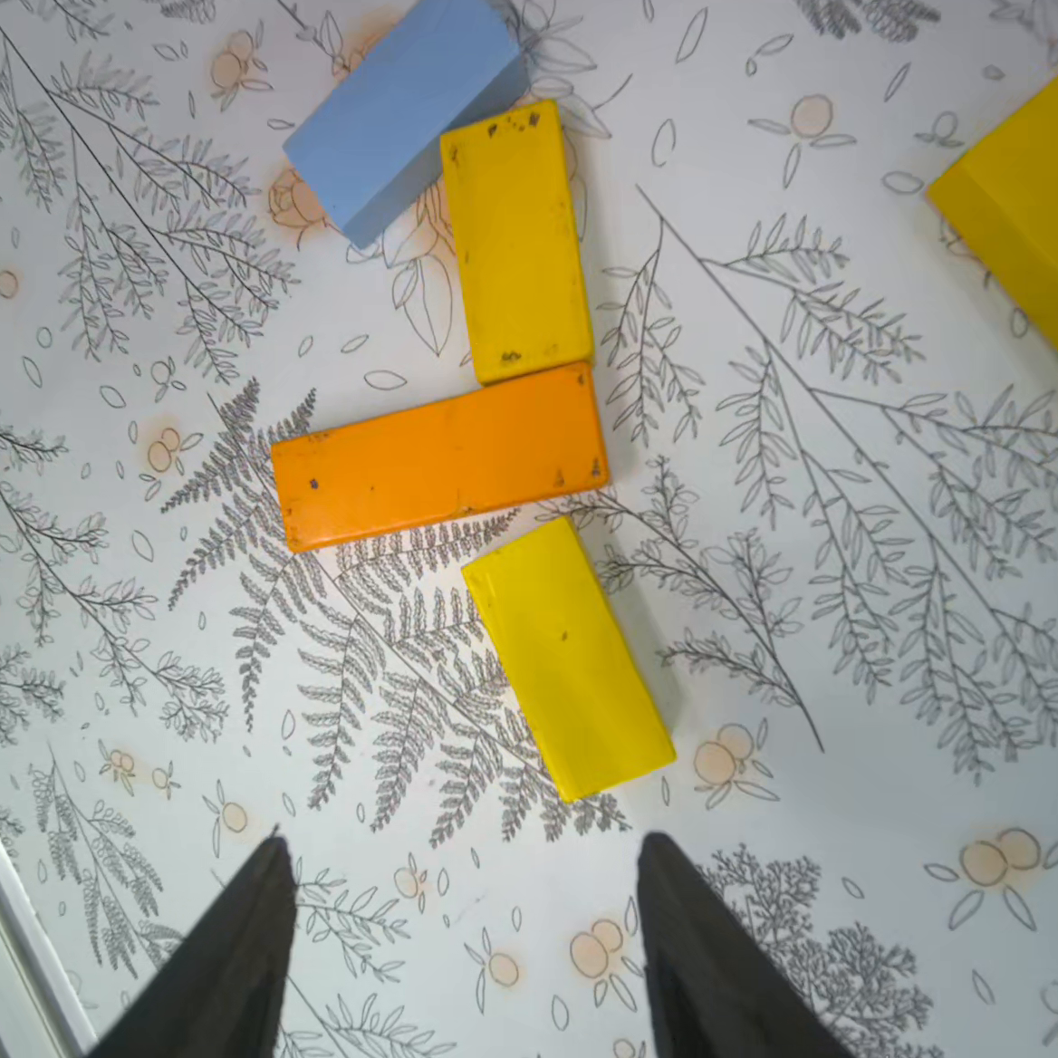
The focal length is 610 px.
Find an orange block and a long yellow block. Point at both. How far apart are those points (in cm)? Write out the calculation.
Orange block: pixel (499, 447), depth ≈ 15.1 cm
Long yellow block: pixel (505, 171), depth ≈ 14.8 cm
Difference across the image ≈ 6.2 cm
Depth difference = 15.1 - 14.8 = 0.3 cm
Total distance = sqrt(difference across the image^2 + depth difference^2) = sqrt(6.2^2 + 0.3^2) = 6.2 cm
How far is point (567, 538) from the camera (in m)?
0.147
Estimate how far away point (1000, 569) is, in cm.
13.9
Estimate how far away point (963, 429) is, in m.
0.140
